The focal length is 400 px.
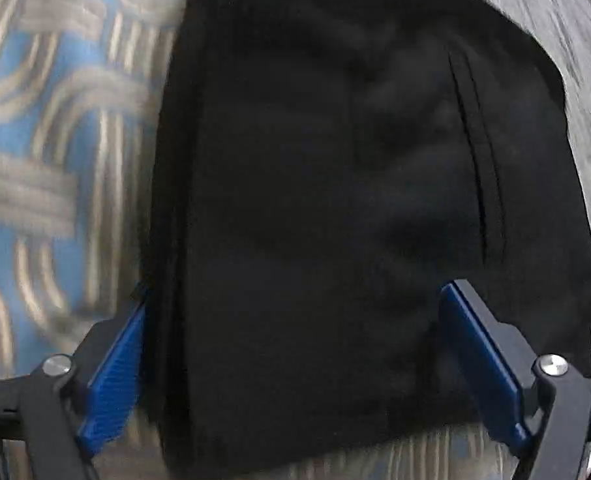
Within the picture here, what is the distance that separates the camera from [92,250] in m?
0.098

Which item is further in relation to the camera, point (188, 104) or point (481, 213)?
point (481, 213)

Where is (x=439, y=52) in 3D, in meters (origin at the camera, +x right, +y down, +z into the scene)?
(0.062, -0.078, 0.149)

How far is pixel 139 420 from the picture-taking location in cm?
9.6

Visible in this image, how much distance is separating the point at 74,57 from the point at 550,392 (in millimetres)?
150

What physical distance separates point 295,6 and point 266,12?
1.1 cm

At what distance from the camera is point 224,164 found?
10.2 centimetres

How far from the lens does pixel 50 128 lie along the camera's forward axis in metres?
0.094

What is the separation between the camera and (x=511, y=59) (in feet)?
0.618

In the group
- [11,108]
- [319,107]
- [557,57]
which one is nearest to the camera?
[11,108]

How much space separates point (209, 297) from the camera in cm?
9.4

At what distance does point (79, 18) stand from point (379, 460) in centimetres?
18.9

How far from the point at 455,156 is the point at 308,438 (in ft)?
0.362

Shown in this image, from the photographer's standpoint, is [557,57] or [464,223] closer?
[464,223]

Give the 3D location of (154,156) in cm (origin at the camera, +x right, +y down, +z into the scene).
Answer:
(-4.2, -2.4, 11.2)

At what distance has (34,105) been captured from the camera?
91mm

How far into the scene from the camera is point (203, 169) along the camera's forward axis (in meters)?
0.099

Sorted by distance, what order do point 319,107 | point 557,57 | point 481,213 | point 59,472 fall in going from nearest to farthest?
point 59,472 < point 319,107 < point 481,213 < point 557,57

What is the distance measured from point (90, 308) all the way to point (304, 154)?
0.074m

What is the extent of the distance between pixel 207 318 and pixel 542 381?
0.077 m

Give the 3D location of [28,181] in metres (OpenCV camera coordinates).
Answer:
(-0.071, -0.013, 0.089)

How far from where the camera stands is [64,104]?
9.7 centimetres

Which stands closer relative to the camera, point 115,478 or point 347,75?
point 115,478
